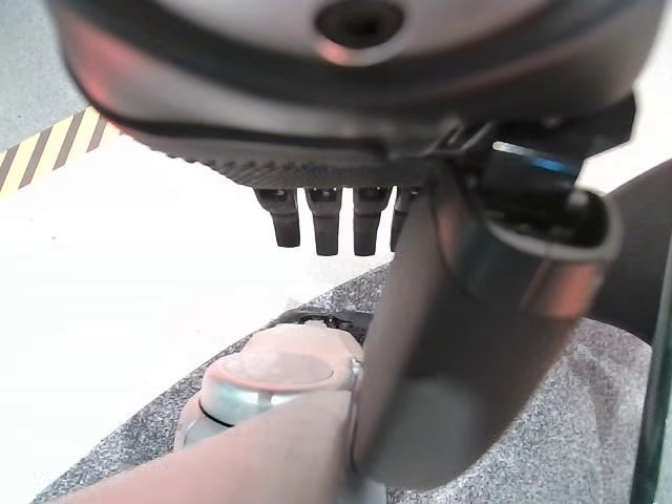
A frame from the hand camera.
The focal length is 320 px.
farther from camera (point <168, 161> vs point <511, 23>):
point <168, 161>
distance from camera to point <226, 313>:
49.7 centimeters
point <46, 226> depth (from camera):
49.7 centimeters
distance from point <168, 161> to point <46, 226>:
21.0 centimeters
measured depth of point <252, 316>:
50.0 centimeters
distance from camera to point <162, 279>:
49.7 centimeters
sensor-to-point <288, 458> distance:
9.8 centimeters
